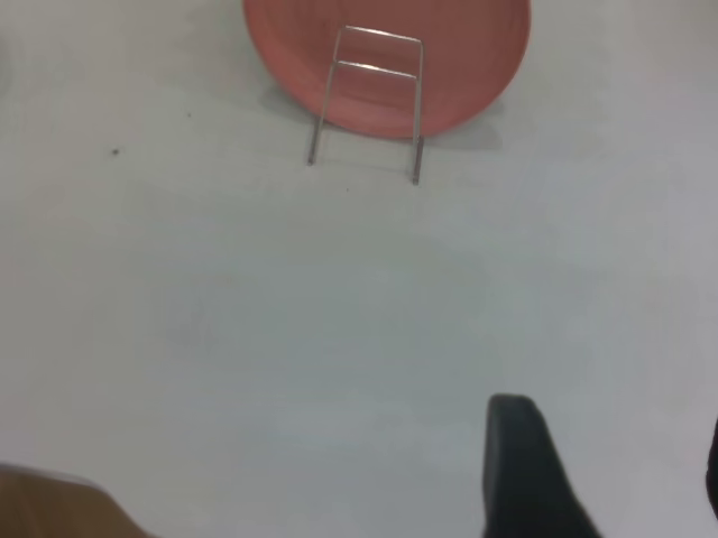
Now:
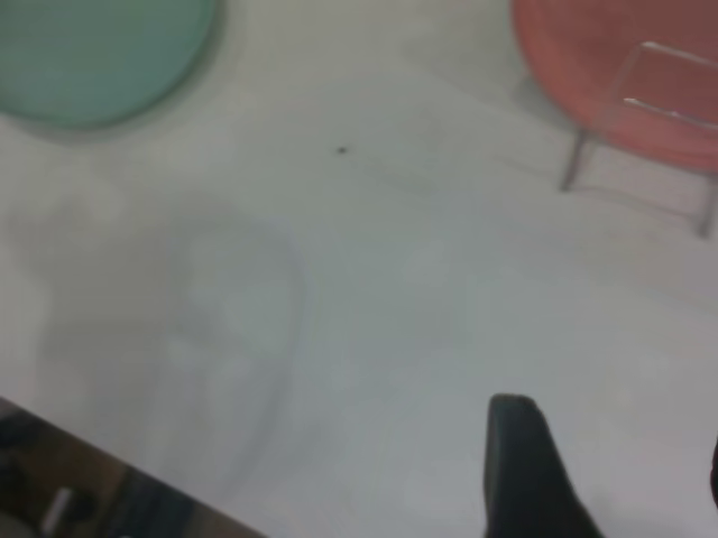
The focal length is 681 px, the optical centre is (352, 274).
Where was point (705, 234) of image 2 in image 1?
[416, 182]
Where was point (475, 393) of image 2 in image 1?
[263, 321]
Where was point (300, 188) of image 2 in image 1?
[82, 183]
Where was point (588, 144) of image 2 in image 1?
[324, 130]
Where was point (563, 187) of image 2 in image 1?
[308, 163]
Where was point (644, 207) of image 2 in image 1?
[371, 170]
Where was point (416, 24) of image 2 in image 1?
[172, 54]
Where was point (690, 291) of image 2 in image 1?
[413, 222]
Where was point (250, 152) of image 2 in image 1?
[29, 159]
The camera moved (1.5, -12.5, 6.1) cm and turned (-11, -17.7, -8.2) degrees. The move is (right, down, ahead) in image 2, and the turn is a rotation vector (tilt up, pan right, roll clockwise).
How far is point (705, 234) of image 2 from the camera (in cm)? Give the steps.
In image 1: (416, 182)
Lens distortion: small
Without the rotation = (416, 182) rotated by (11, 17.7, 8.2) degrees = (676, 57)
Disparity in y = 57 − 234 = -177 px
Pixels from centre = 57 − 274 = -217 px
Depth = (focal length × move down − pixels from centre × move ahead) ÷ disparity = (681 × (-12.5) − (-217) × 6.1) ÷ (-177) = (-8512.5 − (-1323.7)) ÷ (-177) = -7188.8 ÷ (-177) = 40.6 cm
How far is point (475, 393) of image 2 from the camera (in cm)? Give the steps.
In image 1: (263, 321)
Lens distortion: small
Without the rotation = (263, 321) rotated by (11, 17.7, 8.2) degrees = (479, 191)
Disparity in y = 191 − 393 = -202 px
Pixels from centre = 191 − 274 = -83 px
Depth = (focal length × move down − pixels from centre × move ahead) ÷ disparity = (681 × (-12.5) − (-83) × 6.1) ÷ (-202) = (-8512.5 − (-506.3)) ÷ (-202) = -8006.2 ÷ (-202) = 39.6 cm
